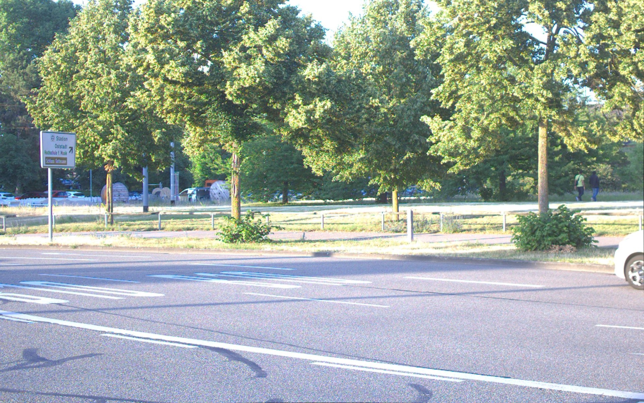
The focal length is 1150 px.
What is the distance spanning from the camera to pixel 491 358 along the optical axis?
35.3 feet

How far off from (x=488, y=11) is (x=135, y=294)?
36.9ft

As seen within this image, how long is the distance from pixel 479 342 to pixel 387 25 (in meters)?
29.0

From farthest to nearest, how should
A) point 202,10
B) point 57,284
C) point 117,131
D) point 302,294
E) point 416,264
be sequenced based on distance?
point 117,131, point 202,10, point 416,264, point 57,284, point 302,294

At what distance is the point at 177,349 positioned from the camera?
11.1 metres

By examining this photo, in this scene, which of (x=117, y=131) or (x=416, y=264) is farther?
(x=117, y=131)

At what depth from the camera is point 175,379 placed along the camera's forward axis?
30.6ft

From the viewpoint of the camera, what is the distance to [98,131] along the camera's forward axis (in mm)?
44366

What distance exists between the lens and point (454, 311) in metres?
15.0

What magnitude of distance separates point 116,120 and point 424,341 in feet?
111

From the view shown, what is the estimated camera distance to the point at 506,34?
26050mm

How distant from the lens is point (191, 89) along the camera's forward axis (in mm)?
32921

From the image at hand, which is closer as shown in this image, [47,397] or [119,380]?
[47,397]

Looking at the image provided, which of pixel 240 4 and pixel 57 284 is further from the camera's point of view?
pixel 240 4

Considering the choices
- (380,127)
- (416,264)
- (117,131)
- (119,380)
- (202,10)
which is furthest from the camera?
(117,131)

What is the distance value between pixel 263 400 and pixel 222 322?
5037 mm

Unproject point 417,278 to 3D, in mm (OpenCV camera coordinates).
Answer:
(1772, 1464, 20850)

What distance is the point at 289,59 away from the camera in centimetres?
3210

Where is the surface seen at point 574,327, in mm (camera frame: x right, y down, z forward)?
(2933, 1489, 13218)

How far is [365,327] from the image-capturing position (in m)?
13.1

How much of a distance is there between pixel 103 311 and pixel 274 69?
57.2 feet

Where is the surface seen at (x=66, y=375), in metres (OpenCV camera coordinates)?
(-2.09, 1.46, 9.48)

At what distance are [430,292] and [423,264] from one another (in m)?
7.11
